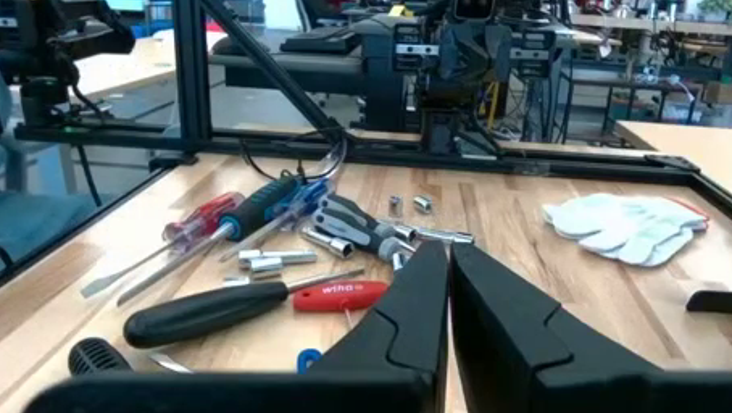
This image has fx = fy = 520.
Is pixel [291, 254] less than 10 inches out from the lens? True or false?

False.

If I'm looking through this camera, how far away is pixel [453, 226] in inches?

20.9 inches.

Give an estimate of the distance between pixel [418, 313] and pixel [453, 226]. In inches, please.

18.3 inches.

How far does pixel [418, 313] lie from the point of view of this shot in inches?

2.9 inches.

